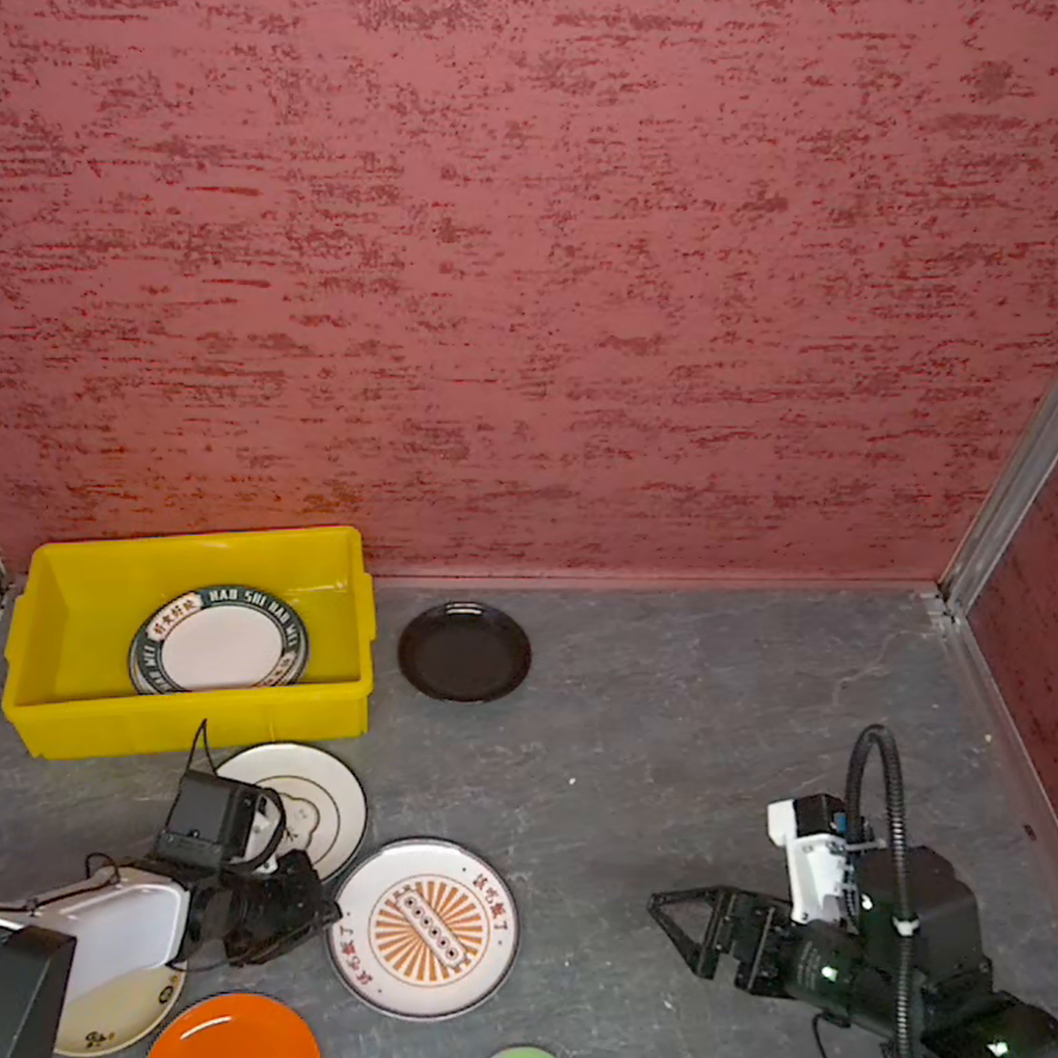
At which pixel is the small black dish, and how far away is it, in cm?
(460, 648), 116.7 cm
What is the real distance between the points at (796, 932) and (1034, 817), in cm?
55.0
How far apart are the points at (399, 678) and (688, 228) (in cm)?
54.1
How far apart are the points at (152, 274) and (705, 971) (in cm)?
78.9
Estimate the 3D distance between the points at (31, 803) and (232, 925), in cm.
35.7
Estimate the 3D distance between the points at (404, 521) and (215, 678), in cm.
29.2
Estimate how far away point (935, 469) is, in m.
1.160
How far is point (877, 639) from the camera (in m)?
1.205
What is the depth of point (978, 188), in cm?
91.6
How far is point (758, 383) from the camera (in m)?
1.062
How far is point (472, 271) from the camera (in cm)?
96.6
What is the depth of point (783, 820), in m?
0.748
